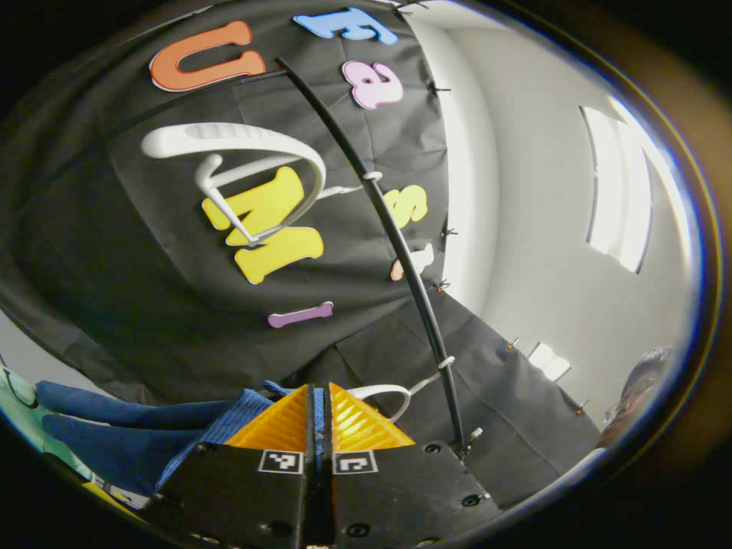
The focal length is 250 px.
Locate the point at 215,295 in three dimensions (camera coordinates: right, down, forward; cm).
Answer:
(-44.8, 7.1, 62.8)

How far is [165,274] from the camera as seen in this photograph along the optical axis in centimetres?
49.9

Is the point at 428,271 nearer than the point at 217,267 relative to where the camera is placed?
No

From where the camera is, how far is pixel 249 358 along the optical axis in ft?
2.757

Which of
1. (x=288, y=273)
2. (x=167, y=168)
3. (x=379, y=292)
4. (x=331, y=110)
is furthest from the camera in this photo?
(x=379, y=292)

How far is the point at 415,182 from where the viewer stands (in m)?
0.830

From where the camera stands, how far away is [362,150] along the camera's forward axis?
643 millimetres

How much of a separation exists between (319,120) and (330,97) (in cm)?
8.9

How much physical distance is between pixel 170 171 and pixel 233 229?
0.251 metres

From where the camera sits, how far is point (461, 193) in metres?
1.088

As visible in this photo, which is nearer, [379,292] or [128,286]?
[128,286]

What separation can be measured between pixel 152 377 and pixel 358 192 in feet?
3.630

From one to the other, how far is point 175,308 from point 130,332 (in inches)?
8.39

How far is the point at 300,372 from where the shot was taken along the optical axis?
969 mm

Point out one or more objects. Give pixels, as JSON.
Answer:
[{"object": "bare white hanger", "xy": [229, 136]}, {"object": "blue garment", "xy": [142, 435]}, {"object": "black rail", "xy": [393, 236]}]

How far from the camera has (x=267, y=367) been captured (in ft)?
2.979

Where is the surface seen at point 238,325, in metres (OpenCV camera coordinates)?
(-0.430, 0.198, 0.731)

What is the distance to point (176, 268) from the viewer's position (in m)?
0.514
